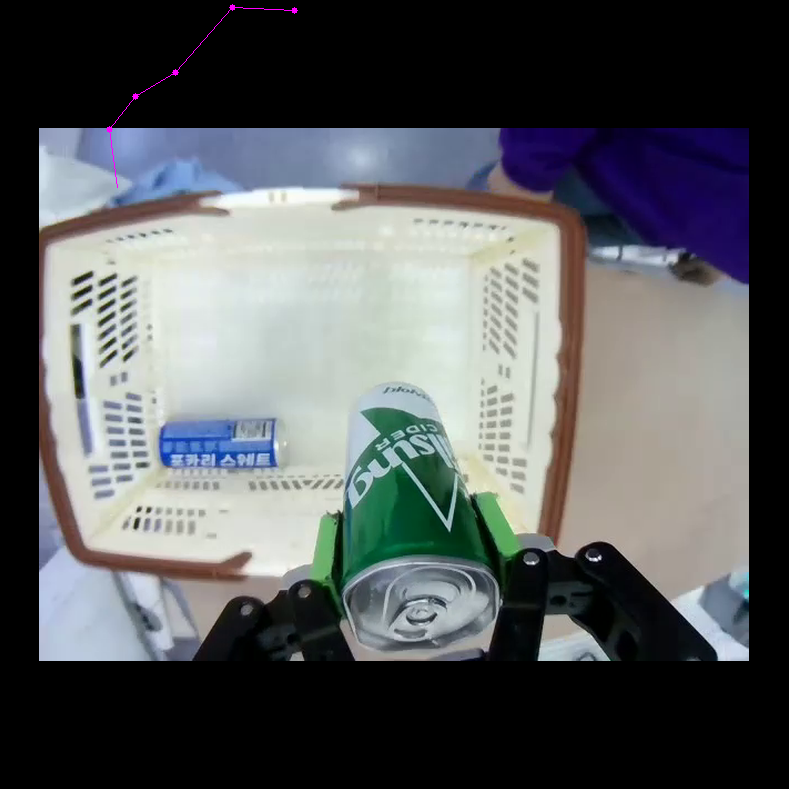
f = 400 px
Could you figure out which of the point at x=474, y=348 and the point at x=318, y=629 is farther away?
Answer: the point at x=474, y=348
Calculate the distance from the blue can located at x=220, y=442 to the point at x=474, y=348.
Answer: 282 millimetres
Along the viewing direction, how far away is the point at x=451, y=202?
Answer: 209 millimetres
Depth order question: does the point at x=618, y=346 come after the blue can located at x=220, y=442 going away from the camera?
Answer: yes
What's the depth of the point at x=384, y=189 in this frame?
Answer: 203 millimetres
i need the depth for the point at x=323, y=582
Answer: 109 millimetres
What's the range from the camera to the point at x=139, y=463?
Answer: 337 millimetres
